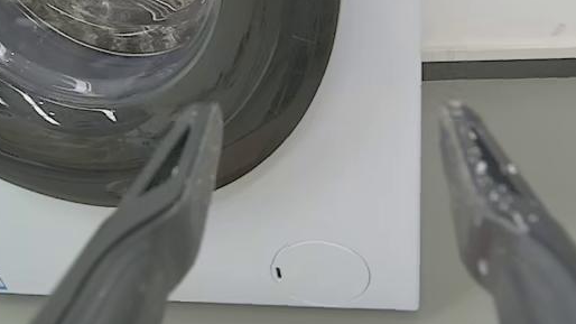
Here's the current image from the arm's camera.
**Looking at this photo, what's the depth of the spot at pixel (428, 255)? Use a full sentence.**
Measured from the camera, the spot at pixel (428, 255) is 78 centimetres away.

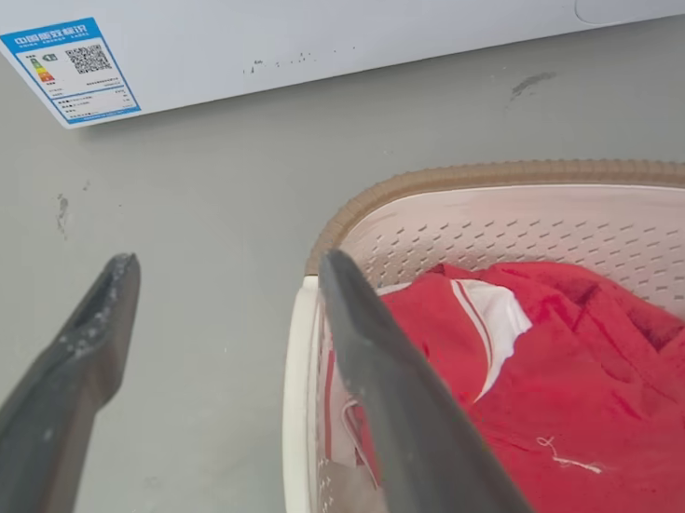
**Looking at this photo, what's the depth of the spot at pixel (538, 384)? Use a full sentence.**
Measured from the camera, the spot at pixel (538, 384) is 29 centimetres away.

